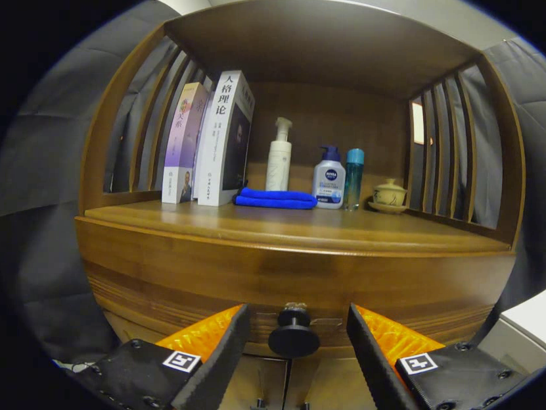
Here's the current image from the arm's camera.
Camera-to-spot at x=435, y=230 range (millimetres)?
226
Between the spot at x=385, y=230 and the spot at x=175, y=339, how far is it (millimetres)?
224
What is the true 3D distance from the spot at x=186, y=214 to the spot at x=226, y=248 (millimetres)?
97
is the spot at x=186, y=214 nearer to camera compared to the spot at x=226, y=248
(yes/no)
no
